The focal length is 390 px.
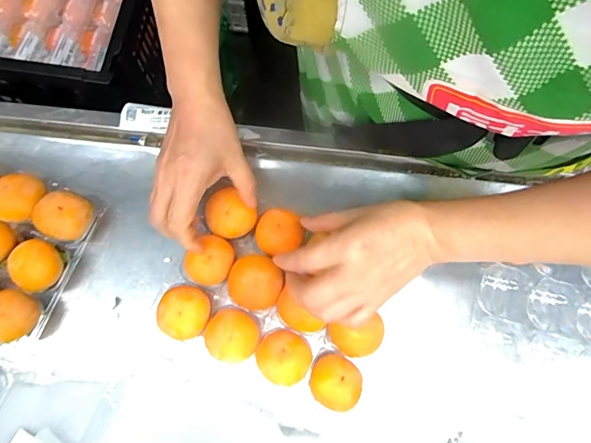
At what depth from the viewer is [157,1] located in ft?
1.03

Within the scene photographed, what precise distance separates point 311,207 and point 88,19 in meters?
0.43

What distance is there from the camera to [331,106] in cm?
40.6

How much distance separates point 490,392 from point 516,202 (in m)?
0.22

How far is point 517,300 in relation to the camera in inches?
15.73

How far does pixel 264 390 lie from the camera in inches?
14.91

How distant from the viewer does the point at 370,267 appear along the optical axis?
289 millimetres

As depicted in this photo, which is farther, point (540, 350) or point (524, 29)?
point (540, 350)

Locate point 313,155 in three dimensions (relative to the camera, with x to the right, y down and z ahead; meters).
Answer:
(0.020, -0.076, 0.443)

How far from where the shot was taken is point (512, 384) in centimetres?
38.1

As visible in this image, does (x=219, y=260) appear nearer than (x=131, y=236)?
Yes

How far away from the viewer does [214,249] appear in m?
0.37

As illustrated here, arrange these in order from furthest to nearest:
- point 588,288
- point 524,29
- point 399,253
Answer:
1. point 588,288
2. point 399,253
3. point 524,29

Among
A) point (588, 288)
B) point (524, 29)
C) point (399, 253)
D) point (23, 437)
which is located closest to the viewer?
point (524, 29)

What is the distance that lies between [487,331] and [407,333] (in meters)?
0.08

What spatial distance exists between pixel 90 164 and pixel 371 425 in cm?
40.6

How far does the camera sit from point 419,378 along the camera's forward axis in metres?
0.39

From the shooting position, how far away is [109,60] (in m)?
0.46

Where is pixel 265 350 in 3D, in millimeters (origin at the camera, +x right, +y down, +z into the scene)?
(-28, 120, 361)

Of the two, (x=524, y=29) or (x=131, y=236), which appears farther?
(x=131, y=236)

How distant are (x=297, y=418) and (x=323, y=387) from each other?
5.3 cm

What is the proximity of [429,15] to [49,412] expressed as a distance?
43.8 centimetres

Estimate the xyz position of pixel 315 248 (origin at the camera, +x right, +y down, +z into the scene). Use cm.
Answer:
(1.6, 2.1, 30.0)
